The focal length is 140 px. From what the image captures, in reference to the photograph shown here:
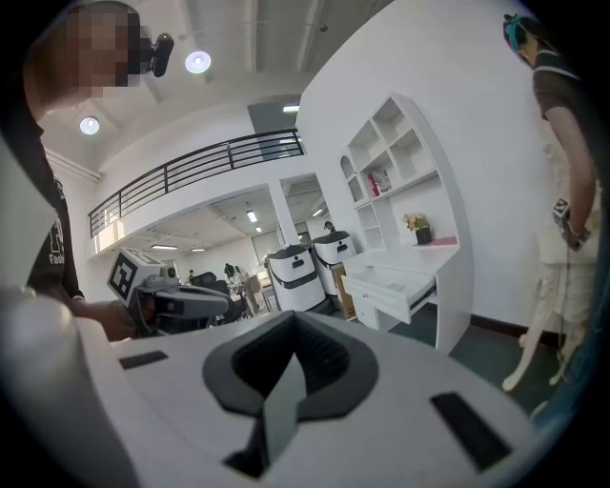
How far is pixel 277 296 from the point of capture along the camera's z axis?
1.934 meters

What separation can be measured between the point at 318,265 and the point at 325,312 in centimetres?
67.3

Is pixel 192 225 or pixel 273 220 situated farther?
pixel 273 220

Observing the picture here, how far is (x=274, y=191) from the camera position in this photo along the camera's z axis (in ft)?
8.601

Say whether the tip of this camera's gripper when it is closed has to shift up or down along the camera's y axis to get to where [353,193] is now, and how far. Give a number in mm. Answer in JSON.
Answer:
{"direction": "up", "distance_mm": 609}

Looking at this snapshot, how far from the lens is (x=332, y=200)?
249.4cm

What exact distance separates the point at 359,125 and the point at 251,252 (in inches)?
224.23

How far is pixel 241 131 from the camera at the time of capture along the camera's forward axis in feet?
9.174

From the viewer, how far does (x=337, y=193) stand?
7.341ft

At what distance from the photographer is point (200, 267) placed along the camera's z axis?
17.975ft

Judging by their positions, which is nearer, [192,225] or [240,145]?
[240,145]

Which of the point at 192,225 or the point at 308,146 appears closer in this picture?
the point at 308,146

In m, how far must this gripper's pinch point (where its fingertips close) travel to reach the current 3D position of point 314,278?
1.842

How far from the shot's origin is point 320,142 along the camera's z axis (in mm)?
2157

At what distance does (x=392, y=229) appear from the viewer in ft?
4.397

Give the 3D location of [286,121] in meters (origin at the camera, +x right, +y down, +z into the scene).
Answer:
(-0.429, -3.948, 3.868)

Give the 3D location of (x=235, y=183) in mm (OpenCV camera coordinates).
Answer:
(-1194, -1114, 2466)

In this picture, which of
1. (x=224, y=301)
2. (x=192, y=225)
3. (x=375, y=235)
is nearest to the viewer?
(x=224, y=301)

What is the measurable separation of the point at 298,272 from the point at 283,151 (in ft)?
8.749

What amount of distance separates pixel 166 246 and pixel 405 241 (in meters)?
6.097

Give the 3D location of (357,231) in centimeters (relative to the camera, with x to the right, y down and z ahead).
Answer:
(85.0, -17.1, 201.6)

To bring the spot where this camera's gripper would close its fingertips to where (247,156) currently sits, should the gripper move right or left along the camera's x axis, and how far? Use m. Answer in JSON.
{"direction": "left", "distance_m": 1.117}

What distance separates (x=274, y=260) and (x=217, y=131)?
3.440m

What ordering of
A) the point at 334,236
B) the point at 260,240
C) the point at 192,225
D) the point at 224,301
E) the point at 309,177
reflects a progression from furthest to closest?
1. the point at 260,240
2. the point at 192,225
3. the point at 309,177
4. the point at 334,236
5. the point at 224,301

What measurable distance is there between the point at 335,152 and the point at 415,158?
4.082ft

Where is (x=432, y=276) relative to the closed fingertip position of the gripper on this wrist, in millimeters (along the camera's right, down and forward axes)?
(683, 121, 466)

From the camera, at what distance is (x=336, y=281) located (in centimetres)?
162.8
